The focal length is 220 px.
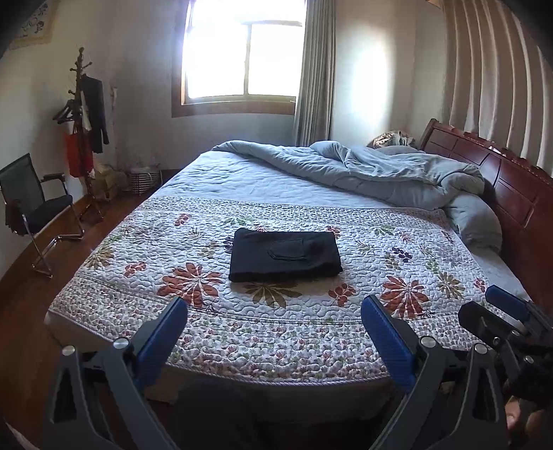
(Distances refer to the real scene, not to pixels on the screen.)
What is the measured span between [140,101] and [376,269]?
278.5 cm

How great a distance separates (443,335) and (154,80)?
9.885ft

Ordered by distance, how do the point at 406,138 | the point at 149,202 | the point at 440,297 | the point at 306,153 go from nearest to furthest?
the point at 440,297, the point at 149,202, the point at 306,153, the point at 406,138

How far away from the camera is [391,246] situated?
29.34 inches

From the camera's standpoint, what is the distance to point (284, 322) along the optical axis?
18.45 inches

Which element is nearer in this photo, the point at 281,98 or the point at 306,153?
the point at 306,153

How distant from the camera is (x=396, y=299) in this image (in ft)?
1.722

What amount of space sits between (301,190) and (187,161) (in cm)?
170.3

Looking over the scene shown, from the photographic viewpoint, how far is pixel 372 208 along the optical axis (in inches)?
40.11

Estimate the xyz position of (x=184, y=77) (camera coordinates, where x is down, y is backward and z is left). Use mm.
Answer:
(-1646, -1832, 1010)

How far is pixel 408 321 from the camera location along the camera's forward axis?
46.6 cm

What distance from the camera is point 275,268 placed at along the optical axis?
1.872ft

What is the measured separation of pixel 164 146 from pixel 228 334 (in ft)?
8.110

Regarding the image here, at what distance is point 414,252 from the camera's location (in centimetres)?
71.0

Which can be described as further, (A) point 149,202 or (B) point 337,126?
(B) point 337,126

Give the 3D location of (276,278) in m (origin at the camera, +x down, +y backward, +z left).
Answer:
(0.141, -0.567, 0.000)

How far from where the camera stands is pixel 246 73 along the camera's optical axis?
1.916 metres

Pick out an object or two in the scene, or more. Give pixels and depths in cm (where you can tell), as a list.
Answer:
- rumpled grey-blue duvet [380,170]: 112.4 cm
- wooden headboard [504,170]
- coat stand [79,129]
- floral quilt [397,277]: 59.7 cm
- black chair [34,205]
- window [241,54]
